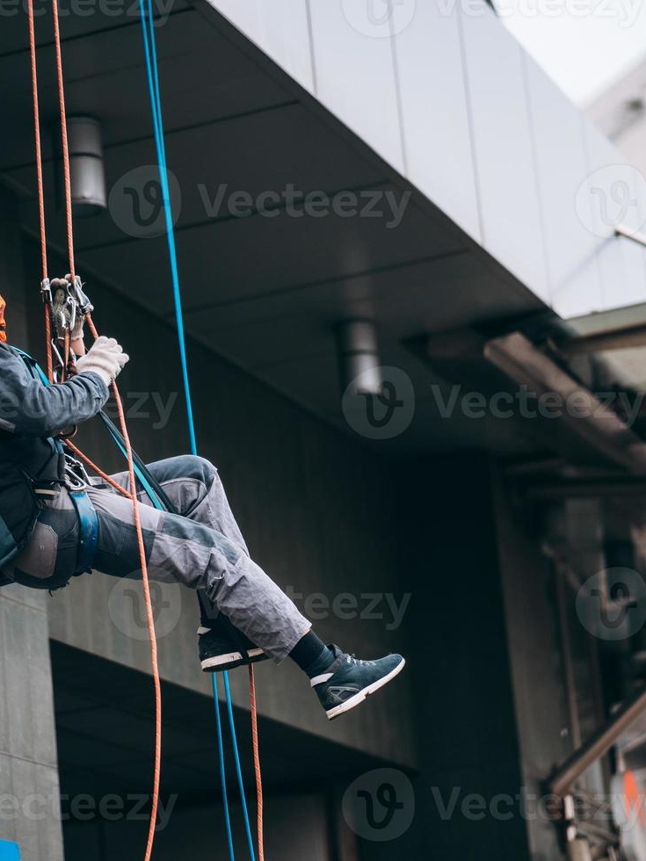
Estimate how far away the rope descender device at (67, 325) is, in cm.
789.5
